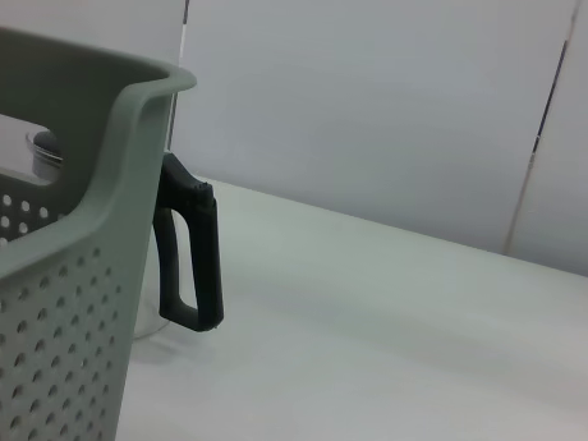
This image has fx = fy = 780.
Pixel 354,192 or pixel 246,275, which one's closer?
pixel 246,275

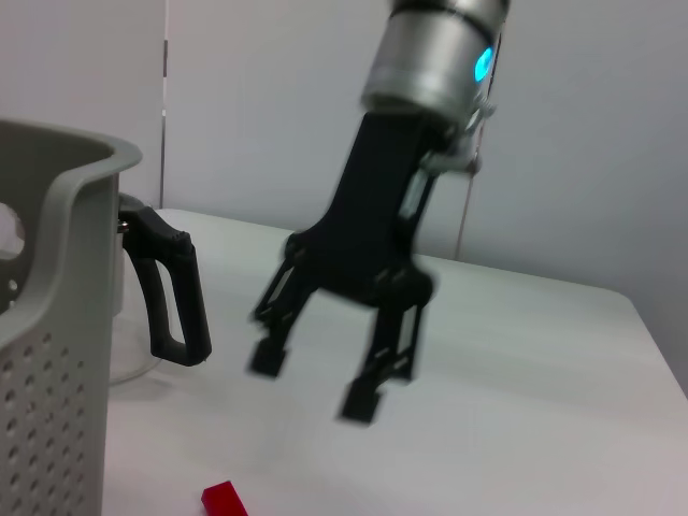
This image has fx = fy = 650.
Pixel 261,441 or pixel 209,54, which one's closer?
pixel 261,441

